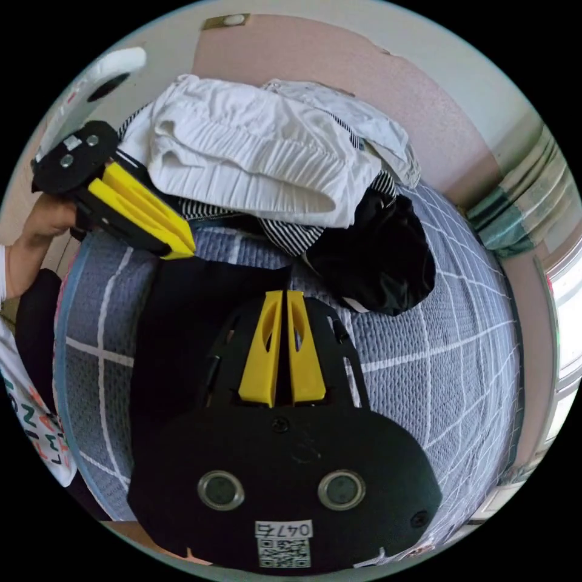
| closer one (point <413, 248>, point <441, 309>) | point <413, 248> |
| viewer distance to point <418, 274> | 8.1 in |
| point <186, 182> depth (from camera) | 5.4 in |
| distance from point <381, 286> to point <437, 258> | 14.0 in |
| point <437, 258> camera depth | 14.7 in |
